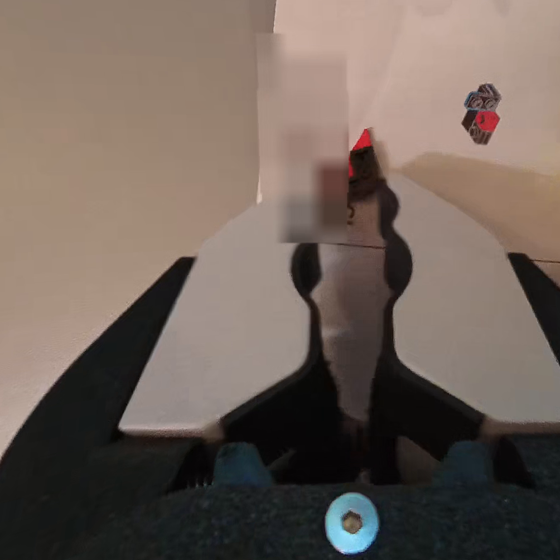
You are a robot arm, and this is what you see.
The point at column 87, row 313 vs the point at column 93, row 345, which is nearer the lens?
Answer: The point at column 93, row 345
Estimate depth: the instruction sheet near column 513, row 51. [millimeters]
Answer: ~131 mm
How far does the camera sit from the point at column 479, row 56? [millimeters]
Answer: ~134 mm
